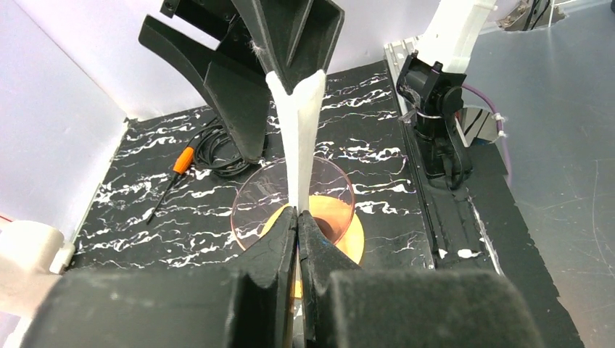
Depth estimate for the spot at (378, 95), please.
A) 94.9cm B) 44.9cm C) 138.0cm D) 65.3cm
D) 65.3cm
Depth-wise, the spot at (558, 270) or the spot at (593, 154): which comes first?
A) the spot at (593, 154) B) the spot at (558, 270)
B) the spot at (558, 270)
Can you tell how far the spot at (17, 166) is from the camera?
A) 35.1cm B) 185.1cm C) 106.3cm D) 61.1cm
D) 61.1cm
For this photo, is the spot at (296, 78) or the spot at (545, 183) closer to the camera?
A) the spot at (545, 183) B) the spot at (296, 78)
B) the spot at (296, 78)
Looking at this photo, what's the depth of the spot at (450, 128)?
A) 33.6cm B) 48.0cm
B) 48.0cm
